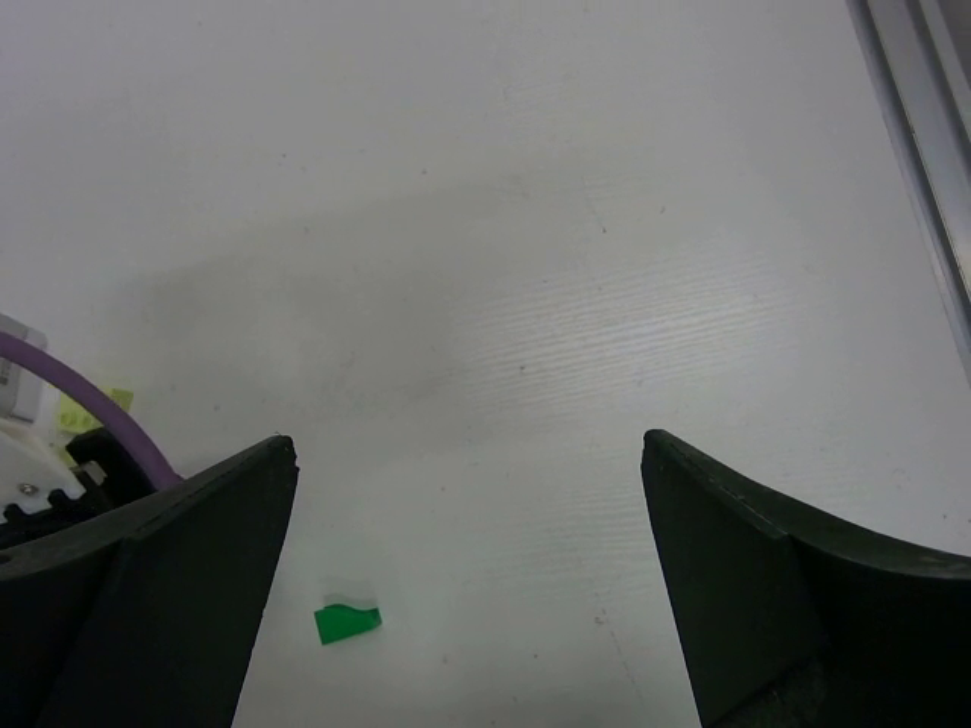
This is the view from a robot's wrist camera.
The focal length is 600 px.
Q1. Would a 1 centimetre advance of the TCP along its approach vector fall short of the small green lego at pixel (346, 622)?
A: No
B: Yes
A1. B: Yes

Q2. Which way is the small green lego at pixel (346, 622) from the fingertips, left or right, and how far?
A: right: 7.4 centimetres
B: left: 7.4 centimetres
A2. B: left: 7.4 centimetres

